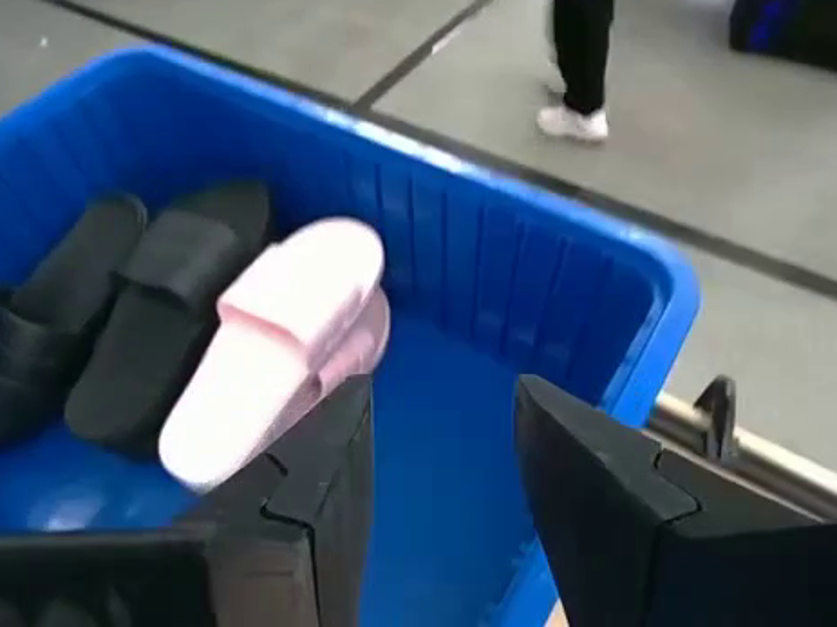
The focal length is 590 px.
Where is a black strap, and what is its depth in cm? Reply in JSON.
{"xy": [188, 259], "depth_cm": 49.1}
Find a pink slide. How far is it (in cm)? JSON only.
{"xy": [300, 338], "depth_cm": 45.5}
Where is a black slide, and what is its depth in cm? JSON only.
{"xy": [28, 327], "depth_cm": 49.6}
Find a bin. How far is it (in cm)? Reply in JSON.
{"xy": [537, 290], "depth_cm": 45.9}
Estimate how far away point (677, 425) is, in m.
0.503
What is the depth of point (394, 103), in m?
2.312
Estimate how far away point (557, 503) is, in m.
0.086
